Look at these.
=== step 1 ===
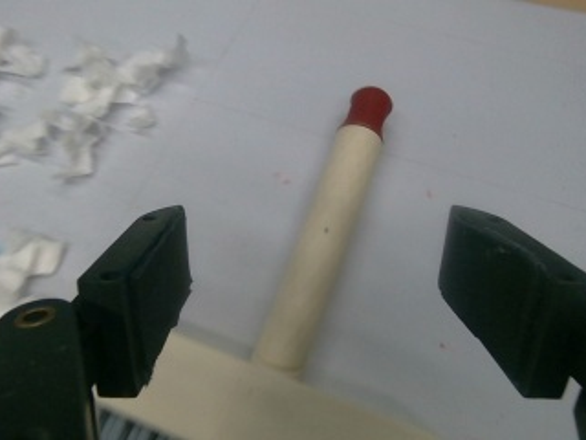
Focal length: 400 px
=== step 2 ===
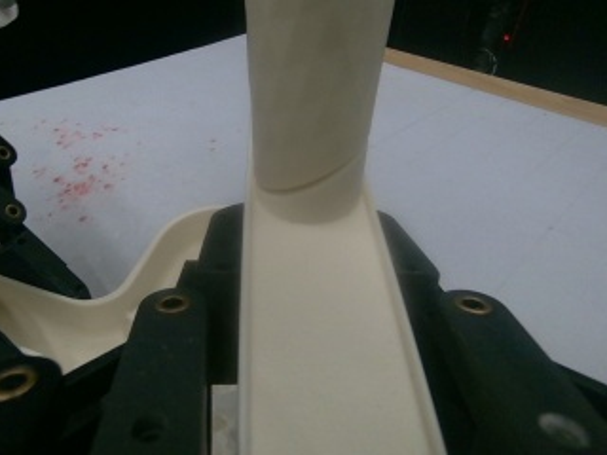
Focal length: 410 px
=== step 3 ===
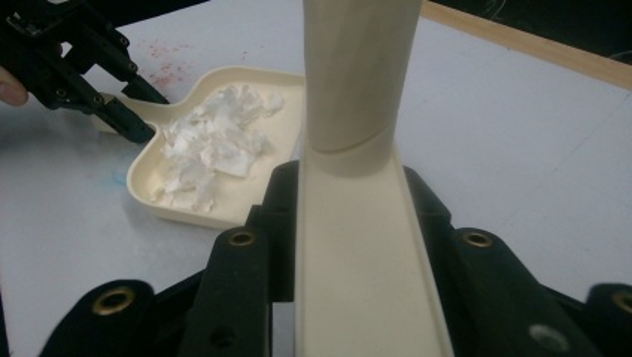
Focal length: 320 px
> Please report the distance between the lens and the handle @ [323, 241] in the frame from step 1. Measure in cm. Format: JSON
{"answer_cm": 17.4}
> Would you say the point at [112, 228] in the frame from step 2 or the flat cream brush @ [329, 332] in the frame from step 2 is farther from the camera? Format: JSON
{"answer": "point at [112, 228] in the frame from step 2"}
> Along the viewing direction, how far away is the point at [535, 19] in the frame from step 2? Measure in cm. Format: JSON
{"answer_cm": 158.8}
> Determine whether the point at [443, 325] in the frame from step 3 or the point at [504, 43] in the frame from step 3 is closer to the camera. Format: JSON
{"answer": "point at [443, 325] in the frame from step 3"}
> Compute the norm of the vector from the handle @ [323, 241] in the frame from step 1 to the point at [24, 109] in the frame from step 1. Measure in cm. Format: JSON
{"answer_cm": 18.2}
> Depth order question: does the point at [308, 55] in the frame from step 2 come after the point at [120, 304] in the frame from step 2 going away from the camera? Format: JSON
{"answer": false}
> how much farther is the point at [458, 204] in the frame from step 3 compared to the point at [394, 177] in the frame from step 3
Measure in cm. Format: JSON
{"answer_cm": 12.8}
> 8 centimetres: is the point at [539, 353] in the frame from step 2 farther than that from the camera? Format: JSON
{"answer": false}
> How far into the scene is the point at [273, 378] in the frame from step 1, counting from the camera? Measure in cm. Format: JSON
{"answer_cm": 13.7}
